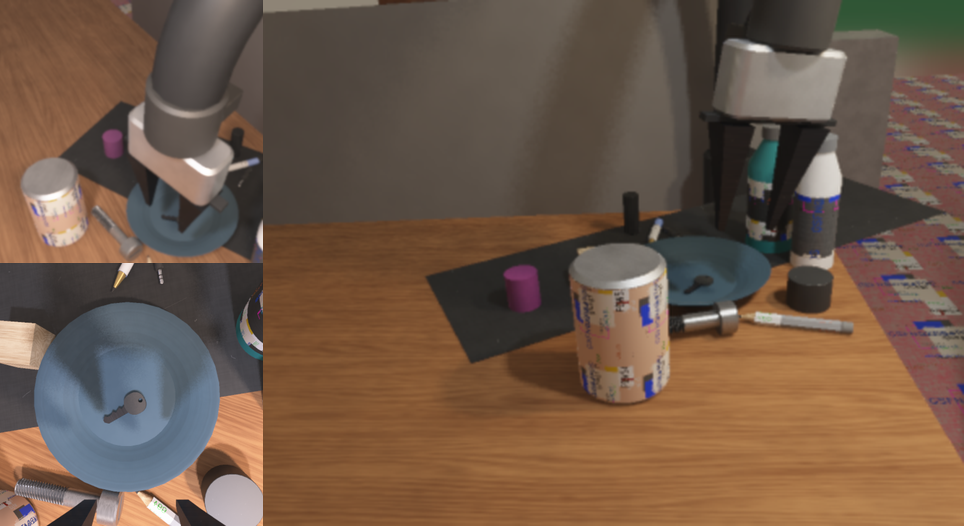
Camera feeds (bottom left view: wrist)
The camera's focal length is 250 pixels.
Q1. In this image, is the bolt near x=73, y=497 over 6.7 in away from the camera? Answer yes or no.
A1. yes

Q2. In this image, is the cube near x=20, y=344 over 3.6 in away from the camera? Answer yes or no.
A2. yes

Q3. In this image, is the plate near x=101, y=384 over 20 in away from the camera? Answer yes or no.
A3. no

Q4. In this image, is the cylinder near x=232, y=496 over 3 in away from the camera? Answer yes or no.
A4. yes

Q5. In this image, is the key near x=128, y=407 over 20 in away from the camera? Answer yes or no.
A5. no

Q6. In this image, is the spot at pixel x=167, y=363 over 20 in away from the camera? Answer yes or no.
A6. no

